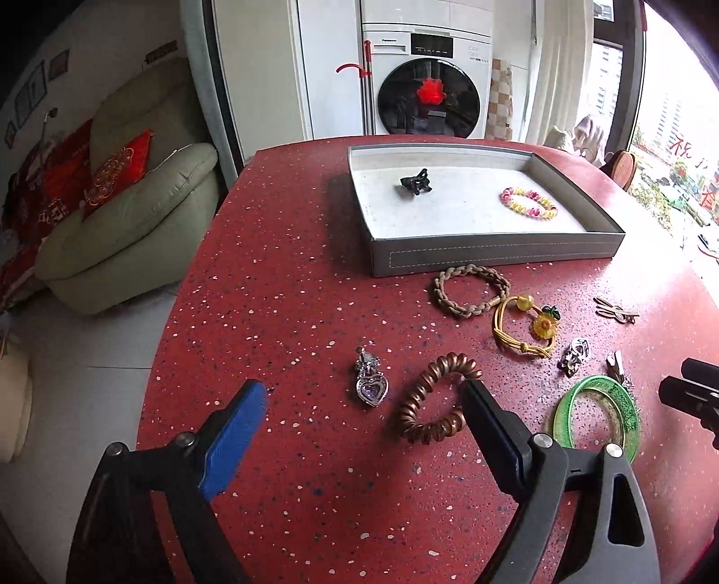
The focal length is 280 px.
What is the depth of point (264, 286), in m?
0.221
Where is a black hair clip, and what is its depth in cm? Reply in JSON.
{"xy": [418, 183], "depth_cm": 28.0}
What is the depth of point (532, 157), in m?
0.331
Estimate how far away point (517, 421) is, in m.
0.077
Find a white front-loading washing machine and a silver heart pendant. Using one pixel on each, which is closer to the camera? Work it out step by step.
White front-loading washing machine: pixel (430, 77), depth ≈ 90.3 cm
Silver heart pendant: pixel (373, 388), depth ≈ 15.5 cm
Comparison: 15.5 < 90.3
Closer to the camera: silver heart pendant
